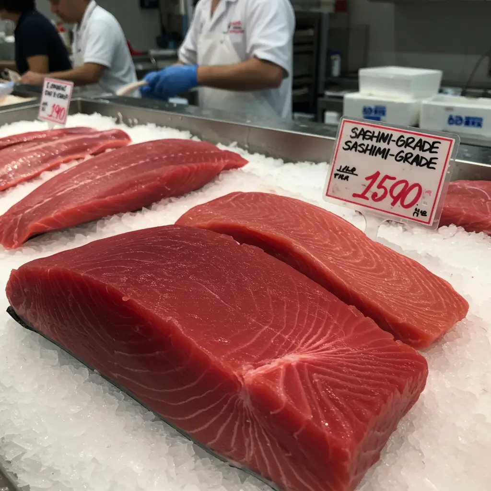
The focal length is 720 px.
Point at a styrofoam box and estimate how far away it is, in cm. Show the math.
Position in the image: (400, 82)
Edges: (359, 80), (440, 83)
Size in pixels = √((440 − 359)² + (83 − 80)²) = 81 px
Physical size ≈ 25.8 cm
Depth = focal length × physical size ÷ size in pixels = 720 × 25.8 ÷ 81 = 229.3 cm
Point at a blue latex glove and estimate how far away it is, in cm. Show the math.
Position in the image: (169, 82)
Edges: (140, 91), (197, 73)
Size in pixels = √((197 − 140)² + (91 − 73)²) = 60 px
Physical size ≈ 16.7 cm
Depth = focal length × physical size ÷ size in pixels = 720 × 16.7 ÷ 60 = 200.4 cm
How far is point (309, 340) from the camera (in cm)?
99.1
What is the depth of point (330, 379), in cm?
95.3
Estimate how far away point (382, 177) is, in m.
1.164
